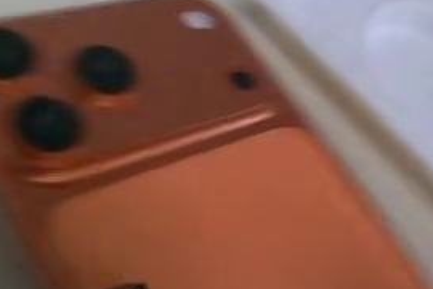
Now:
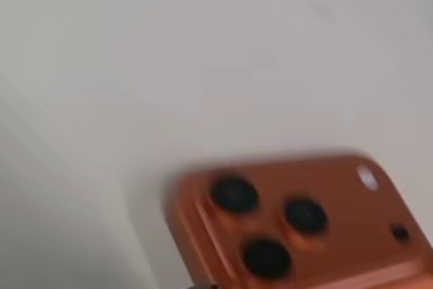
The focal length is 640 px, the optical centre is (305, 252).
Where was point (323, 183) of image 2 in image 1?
[132, 32]
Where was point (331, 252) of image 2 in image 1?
[144, 110]
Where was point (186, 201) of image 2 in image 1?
out of view
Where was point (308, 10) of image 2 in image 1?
out of view
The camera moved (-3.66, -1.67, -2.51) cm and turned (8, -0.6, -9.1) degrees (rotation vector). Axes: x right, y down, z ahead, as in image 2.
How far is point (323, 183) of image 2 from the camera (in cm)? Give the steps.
Match in image 1: (132, 32)
Lens distortion: small
Without the rotation = (132, 32) rotated by (-8, 0.6, 9.1) degrees = (174, 105)
Disparity in x = 174 - 323 = -149 px
Pixels from centre = 174 - 305 = -131 px
Depth = (focal length · move right - pixels from centre · move ahead) / disparity = (640 · (-3.66) - (-131) · (-2.51)) / (-149) = (-2342.4 - 328.81) / (-149) = -2671.21 / (-149) = 17.9 cm
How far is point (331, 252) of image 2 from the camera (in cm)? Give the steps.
Match in image 1: (144, 110)
Lens distortion: small
Without the rotation = (144, 110) rotated by (-8, 0.6, 9.1) degrees = (172, 179)
Disparity in x = 172 - 331 = -159 px
Pixels from centre = 172 - 305 = -133 px
Depth = (focal length · move right - pixels from centre · move ahead) / disparity = (640 · (-3.66) - (-133) · (-2.51)) / (-159) = (-2342.4 - 333.83) / (-159) = -2676.23 / (-159) = 16.8 cm
